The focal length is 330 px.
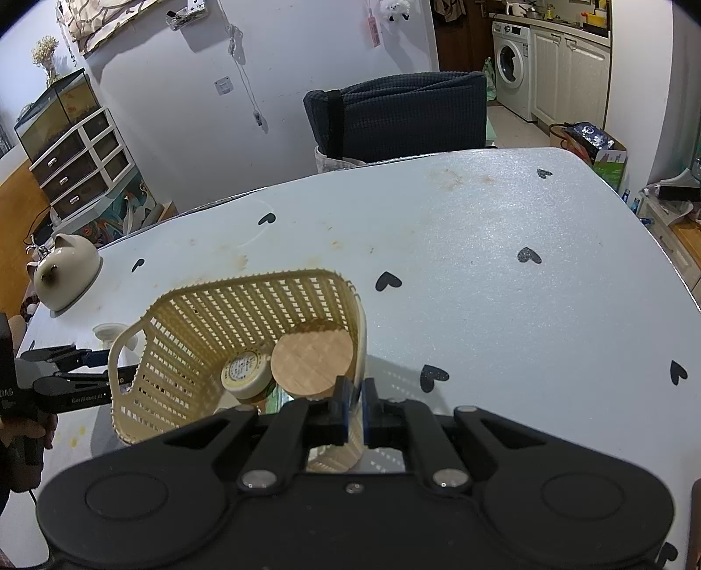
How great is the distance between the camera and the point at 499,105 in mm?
2356

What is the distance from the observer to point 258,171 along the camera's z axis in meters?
1.098

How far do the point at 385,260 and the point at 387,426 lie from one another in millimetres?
285

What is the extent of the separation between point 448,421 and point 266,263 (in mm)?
354

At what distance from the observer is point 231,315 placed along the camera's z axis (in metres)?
0.266

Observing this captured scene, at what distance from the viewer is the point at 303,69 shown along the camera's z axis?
0.825 m

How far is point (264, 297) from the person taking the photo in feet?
0.824

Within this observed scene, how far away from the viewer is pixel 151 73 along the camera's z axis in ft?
2.399

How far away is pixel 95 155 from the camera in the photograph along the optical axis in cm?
75.1

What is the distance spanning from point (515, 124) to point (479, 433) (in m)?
2.740

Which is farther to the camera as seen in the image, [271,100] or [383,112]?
[271,100]

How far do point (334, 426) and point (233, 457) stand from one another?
0.031 meters

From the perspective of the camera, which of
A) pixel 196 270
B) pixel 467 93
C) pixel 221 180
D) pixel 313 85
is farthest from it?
pixel 221 180

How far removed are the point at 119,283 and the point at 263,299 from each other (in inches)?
15.87

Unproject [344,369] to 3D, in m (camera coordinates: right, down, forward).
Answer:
(-0.010, 0.047, 0.234)

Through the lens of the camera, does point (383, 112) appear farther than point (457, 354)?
Yes

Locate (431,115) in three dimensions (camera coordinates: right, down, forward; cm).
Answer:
(14.8, -38.0, 56.5)

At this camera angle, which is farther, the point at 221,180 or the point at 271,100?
the point at 221,180

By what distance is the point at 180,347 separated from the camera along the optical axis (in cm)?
27.5

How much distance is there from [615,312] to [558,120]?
86.19 inches

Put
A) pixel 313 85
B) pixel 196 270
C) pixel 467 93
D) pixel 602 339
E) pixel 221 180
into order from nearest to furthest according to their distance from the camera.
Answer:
pixel 602 339, pixel 196 270, pixel 467 93, pixel 313 85, pixel 221 180

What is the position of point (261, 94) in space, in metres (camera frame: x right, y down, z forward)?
(-0.317, -0.687, 0.878)

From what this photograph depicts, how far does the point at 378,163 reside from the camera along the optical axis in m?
0.500
